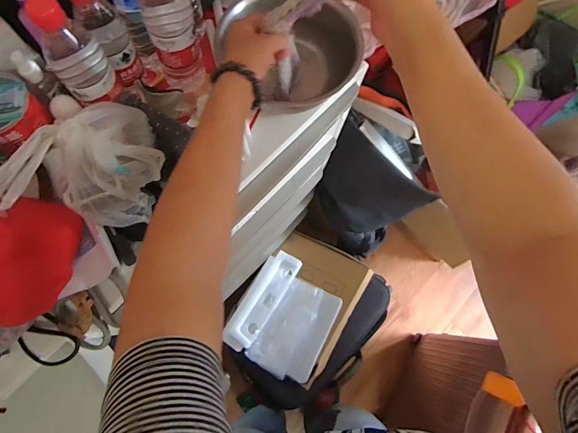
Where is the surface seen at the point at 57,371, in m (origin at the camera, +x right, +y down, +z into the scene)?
(-0.341, 0.229, 0.468)

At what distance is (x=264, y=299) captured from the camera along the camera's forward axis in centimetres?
110.9

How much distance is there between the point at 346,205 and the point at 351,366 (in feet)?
1.859

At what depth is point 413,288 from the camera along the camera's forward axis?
1.456 m

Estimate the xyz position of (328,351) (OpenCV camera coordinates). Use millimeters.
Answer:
(115, 410, 1050)

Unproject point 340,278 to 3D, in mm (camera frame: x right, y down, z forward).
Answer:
(158, 197, 1099)

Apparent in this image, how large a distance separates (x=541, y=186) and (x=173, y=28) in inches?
16.91

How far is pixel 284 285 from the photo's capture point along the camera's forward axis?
1117 millimetres

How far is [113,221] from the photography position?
0.398m

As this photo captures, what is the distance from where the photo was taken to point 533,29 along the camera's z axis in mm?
1195

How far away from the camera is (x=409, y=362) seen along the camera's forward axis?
1354 mm

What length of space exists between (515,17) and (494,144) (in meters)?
1.174

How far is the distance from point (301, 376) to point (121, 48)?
3.150 ft

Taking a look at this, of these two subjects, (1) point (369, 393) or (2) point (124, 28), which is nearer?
(2) point (124, 28)

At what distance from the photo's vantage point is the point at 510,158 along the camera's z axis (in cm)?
29.7

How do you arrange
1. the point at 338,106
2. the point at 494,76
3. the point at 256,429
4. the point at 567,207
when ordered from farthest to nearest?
the point at 494,76 → the point at 256,429 → the point at 338,106 → the point at 567,207

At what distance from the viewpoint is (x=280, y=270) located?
3.726 ft

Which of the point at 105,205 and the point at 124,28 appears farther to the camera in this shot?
the point at 124,28

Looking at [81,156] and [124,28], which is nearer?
[81,156]

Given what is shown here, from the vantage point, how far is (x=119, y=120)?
1.255 ft

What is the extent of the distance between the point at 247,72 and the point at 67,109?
0.250 meters

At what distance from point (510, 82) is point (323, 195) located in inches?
26.58

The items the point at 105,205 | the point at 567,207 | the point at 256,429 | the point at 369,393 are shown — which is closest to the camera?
the point at 567,207
